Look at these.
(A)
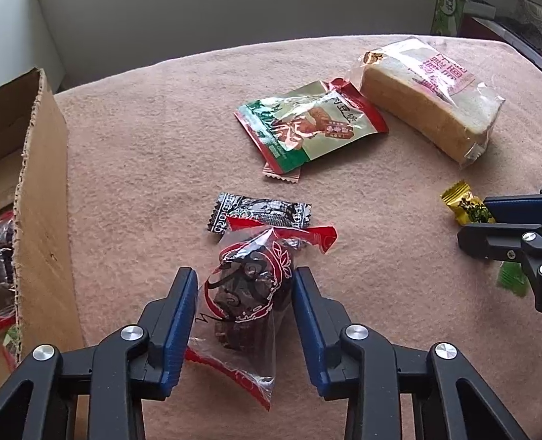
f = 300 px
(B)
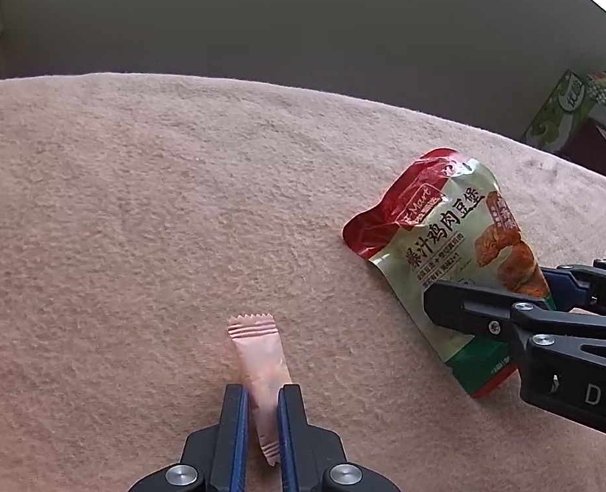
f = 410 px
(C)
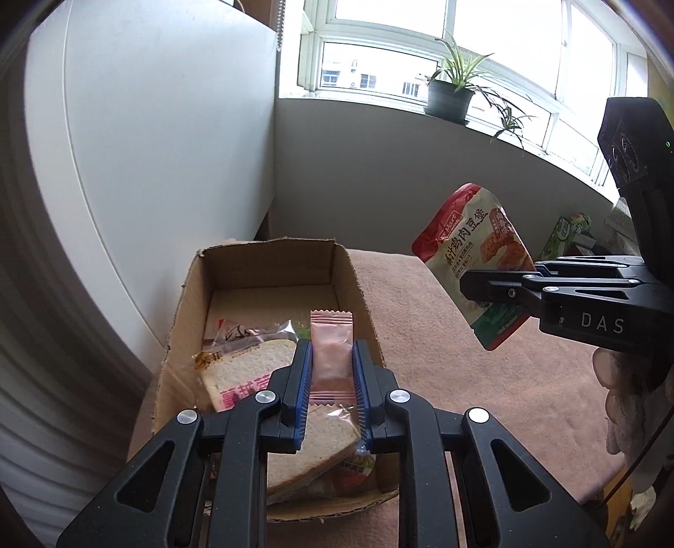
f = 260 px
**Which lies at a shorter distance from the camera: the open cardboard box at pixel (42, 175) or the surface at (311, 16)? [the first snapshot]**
the open cardboard box at pixel (42, 175)

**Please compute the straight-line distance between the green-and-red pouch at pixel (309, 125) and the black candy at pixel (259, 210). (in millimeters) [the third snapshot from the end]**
My estimate is 72 millimeters.

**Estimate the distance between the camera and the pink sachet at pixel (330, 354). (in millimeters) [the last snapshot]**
Depth: 111 millimeters.

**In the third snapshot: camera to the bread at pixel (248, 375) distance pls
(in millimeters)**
Estimated at 160 millimeters.

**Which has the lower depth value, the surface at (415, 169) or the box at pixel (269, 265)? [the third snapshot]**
Should be the box at pixel (269, 265).

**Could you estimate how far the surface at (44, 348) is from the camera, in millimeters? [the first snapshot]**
61 millimeters, roughly.

